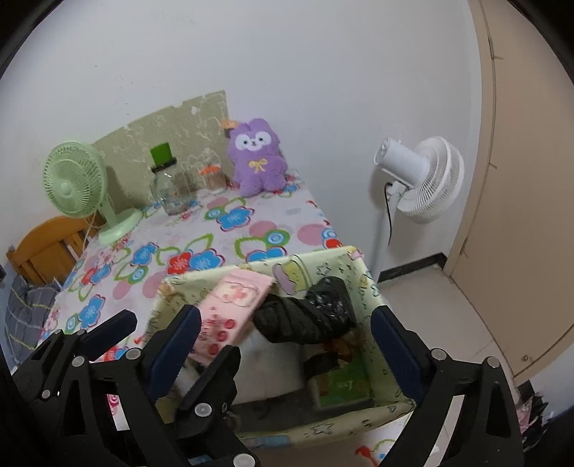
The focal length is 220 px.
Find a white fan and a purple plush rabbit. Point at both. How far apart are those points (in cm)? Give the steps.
White fan: pixel (427, 175), depth ≈ 51.3 cm
Purple plush rabbit: pixel (254, 144), depth ≈ 50.6 cm
Offset in the image plane ≈ 48.5 cm
Depth offset = 51.3 - 50.6 = 0.7 cm
Straight-line distance = √(offset in the image plane² + depth offset²) = √(48.5² + 0.7²) = 48.5 cm
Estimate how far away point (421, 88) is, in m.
0.53
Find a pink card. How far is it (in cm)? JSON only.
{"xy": [228, 307], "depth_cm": 15.2}
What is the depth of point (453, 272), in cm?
102.5
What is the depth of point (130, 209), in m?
0.58
